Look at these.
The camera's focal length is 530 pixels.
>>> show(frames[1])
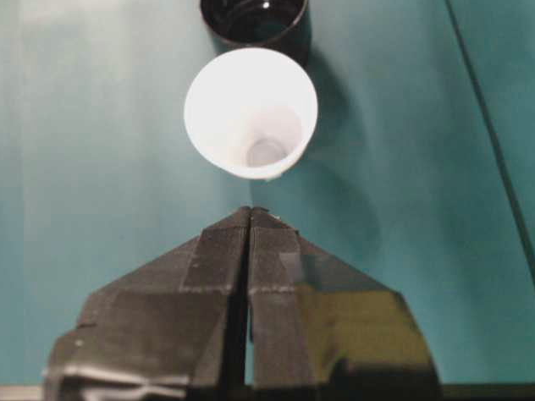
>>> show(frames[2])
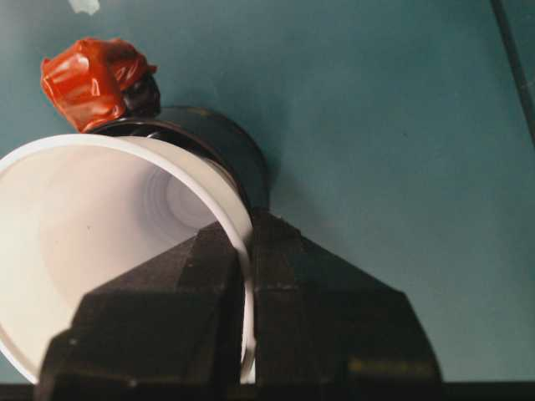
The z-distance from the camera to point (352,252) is 23.4 cm.
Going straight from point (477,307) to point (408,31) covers 12.5 cm.
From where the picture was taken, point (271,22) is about 20.8 cm away.
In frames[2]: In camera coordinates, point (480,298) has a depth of 23.5 cm.
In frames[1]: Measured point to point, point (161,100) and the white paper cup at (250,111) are 7.7 cm apart.
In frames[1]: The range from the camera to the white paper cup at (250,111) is 37.1 cm.
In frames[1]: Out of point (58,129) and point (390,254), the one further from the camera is point (58,129).
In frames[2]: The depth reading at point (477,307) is 23.6 cm.
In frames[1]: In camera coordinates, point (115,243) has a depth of 37.2 cm.
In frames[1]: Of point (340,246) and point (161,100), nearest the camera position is point (340,246).
